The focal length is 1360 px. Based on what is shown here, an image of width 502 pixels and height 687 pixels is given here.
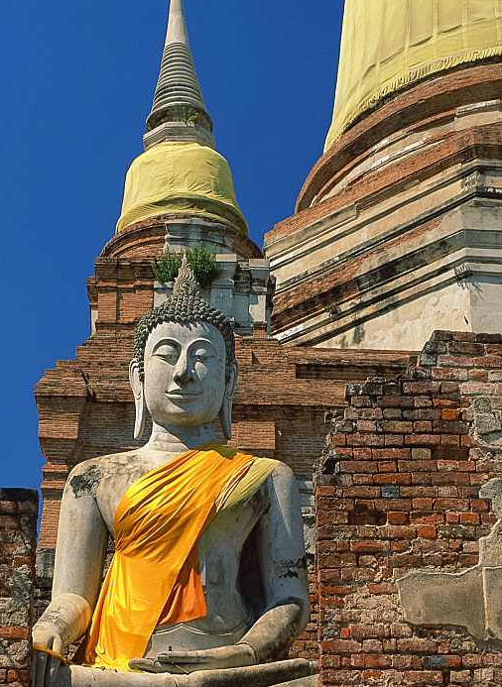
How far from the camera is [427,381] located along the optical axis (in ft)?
21.9

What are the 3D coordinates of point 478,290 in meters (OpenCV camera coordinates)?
(2.69, -0.62, 16.04)

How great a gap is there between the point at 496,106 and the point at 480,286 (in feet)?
13.8

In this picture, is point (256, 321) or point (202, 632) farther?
point (256, 321)

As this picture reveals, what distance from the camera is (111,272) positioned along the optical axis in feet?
54.2

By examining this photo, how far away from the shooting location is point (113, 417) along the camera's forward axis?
1471 cm

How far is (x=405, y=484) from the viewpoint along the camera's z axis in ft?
21.1

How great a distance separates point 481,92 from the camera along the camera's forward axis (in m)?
19.4

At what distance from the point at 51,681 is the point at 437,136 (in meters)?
14.1

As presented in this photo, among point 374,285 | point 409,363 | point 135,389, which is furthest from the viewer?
point 374,285

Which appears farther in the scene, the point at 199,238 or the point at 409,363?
the point at 199,238

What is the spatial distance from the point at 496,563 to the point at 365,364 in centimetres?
885

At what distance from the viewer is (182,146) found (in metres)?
21.7

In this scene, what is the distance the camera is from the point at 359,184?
19.1 meters

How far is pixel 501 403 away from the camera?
6.66 m

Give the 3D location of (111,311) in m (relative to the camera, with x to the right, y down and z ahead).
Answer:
(-1.69, -0.38, 16.40)

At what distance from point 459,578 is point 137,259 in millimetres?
10978

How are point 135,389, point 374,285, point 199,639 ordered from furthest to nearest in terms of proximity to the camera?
point 374,285, point 135,389, point 199,639

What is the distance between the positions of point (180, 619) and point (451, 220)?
34.1ft

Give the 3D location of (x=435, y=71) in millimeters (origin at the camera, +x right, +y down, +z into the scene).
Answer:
(2797, -4131, 20561)

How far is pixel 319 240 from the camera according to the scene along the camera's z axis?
18903 mm

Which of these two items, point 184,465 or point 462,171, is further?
point 462,171

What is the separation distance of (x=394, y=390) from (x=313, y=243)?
12440 millimetres
